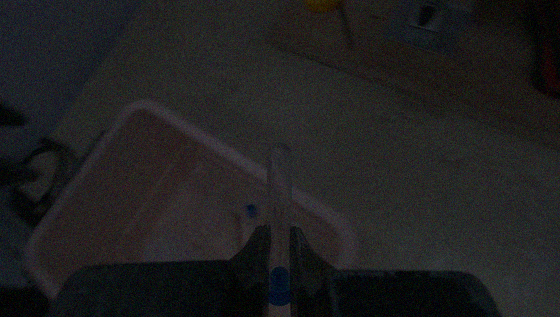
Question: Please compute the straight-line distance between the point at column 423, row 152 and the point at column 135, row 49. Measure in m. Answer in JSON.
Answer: {"answer_m": 0.545}

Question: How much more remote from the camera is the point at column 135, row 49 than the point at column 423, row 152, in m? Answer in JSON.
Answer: {"answer_m": 0.179}

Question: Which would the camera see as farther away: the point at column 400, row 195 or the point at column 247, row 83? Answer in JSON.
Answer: {"answer": "point at column 247, row 83"}

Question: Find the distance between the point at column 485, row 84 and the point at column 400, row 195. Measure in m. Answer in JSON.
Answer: {"answer_m": 0.180}

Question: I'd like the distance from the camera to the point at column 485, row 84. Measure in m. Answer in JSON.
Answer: {"answer_m": 0.365}

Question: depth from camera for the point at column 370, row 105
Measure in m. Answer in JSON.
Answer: {"answer_m": 0.407}

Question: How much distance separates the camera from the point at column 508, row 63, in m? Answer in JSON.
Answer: {"answer_m": 0.365}

